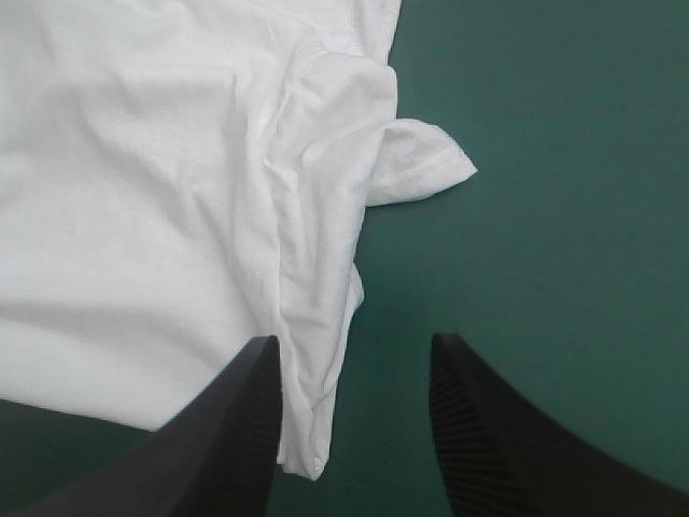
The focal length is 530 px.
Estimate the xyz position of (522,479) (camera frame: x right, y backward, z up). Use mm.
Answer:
(22, -66, -30)

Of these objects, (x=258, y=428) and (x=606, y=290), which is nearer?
(x=258, y=428)

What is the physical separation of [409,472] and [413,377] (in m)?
0.051

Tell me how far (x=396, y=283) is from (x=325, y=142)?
8.8cm

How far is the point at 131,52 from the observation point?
307 mm

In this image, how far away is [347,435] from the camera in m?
0.296

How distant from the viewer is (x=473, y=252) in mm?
300

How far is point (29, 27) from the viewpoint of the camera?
307mm

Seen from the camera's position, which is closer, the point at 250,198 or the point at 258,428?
the point at 258,428

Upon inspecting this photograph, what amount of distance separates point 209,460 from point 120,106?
27.6 cm

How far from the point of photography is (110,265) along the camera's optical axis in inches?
11.72

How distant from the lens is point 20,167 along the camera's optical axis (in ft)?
0.991

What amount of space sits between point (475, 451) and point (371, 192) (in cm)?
20.8

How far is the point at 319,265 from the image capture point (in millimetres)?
260

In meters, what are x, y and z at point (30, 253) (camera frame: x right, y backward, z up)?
(-0.174, -0.298, -0.011)

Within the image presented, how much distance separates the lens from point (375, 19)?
308mm

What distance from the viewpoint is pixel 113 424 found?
298 millimetres

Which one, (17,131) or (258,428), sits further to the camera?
(17,131)

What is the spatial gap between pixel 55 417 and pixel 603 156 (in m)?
0.339

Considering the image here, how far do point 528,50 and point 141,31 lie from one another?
8.71 inches

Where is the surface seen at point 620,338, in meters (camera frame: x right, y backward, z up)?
(0.151, -0.293, -0.058)
